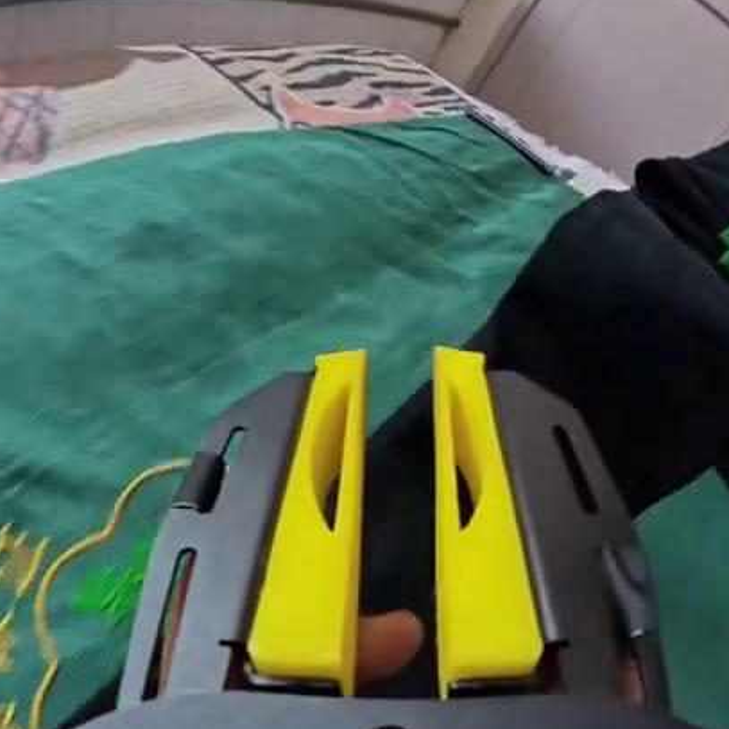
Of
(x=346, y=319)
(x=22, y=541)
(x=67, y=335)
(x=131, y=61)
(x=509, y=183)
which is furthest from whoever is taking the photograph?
(x=509, y=183)

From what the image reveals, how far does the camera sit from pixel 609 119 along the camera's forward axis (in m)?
2.367

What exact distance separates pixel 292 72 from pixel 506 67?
7.469 ft

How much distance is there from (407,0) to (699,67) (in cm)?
157.8

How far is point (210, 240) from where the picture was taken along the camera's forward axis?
425 millimetres

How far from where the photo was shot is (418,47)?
2.467 meters

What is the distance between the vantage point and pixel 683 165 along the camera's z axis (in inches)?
23.24

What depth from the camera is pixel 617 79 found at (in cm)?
224.8

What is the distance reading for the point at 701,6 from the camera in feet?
6.082

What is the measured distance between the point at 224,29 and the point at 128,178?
1.449 m

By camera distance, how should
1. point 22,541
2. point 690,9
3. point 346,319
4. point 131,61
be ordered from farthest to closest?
point 690,9 > point 131,61 > point 346,319 > point 22,541

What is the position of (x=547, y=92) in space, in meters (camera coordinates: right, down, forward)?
(0.999, -1.530, 2.457)

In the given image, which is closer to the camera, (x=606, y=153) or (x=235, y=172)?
(x=235, y=172)

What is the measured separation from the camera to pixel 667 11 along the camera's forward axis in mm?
1950

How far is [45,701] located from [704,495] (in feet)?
2.224

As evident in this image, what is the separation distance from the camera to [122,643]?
0.234 m

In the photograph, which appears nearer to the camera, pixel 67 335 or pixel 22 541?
pixel 22 541

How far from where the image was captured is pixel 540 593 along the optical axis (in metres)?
0.069

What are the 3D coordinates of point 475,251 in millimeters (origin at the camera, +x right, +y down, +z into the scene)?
(144, -148, 637)

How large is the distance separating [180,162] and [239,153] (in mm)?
75

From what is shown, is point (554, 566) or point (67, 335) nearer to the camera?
point (554, 566)

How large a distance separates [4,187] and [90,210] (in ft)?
0.282

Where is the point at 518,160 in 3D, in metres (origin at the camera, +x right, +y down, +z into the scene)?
(0.299, -0.404, 0.915)
